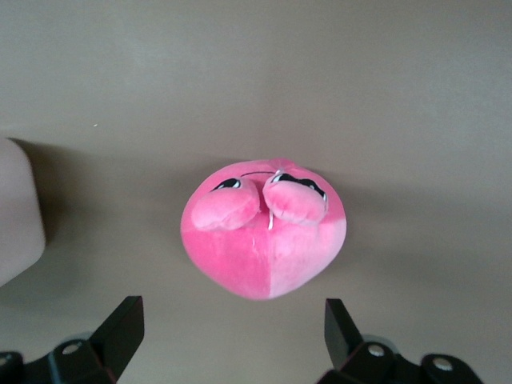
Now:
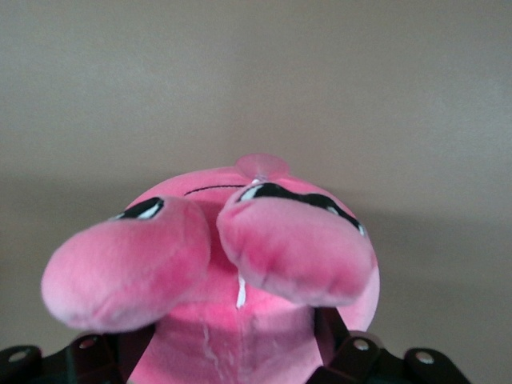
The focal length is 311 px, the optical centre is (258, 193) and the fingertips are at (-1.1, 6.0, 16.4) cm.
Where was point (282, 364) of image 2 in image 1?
[288, 259]
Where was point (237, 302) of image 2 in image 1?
[268, 227]
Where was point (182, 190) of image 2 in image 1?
[239, 173]
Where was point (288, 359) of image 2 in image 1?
[291, 257]
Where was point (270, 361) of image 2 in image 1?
[282, 257]
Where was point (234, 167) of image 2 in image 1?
[266, 161]
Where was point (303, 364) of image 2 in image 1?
[298, 261]
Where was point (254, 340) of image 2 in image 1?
[275, 246]
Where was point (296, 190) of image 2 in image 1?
[298, 176]
